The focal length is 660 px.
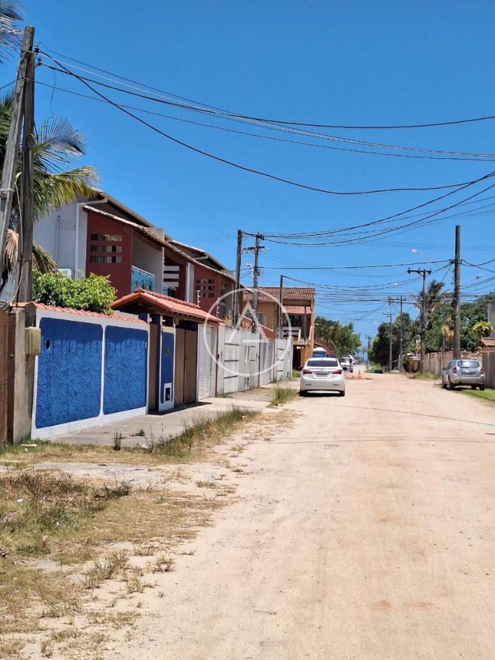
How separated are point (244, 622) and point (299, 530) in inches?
88.6

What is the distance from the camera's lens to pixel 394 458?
10.5 metres

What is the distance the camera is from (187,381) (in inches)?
802

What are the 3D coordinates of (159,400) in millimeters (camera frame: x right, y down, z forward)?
(-2306, 1864, 17344)

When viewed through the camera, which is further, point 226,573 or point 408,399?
point 408,399

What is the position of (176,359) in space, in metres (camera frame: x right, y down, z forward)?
(-2.03, 0.85, 18.88)

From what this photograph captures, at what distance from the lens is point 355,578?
4945 mm

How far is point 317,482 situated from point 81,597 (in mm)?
4712

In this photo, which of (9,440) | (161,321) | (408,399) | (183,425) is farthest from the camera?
(408,399)

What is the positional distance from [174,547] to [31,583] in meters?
1.35

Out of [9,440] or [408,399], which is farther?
[408,399]

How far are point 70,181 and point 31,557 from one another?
29.6 feet

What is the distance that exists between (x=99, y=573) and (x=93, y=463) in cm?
469

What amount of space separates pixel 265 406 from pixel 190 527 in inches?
577

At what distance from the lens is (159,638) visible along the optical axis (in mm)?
3824

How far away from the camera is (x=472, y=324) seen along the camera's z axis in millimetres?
72812

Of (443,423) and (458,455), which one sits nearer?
(458,455)

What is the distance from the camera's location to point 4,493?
692 cm

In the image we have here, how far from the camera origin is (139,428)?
13516 mm

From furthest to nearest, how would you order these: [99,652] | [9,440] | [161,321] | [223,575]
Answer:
[161,321] > [9,440] > [223,575] > [99,652]

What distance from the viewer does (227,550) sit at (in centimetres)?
558

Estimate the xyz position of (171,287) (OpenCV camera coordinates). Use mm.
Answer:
(-3491, -1945, 30109)

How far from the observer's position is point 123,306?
16.7m
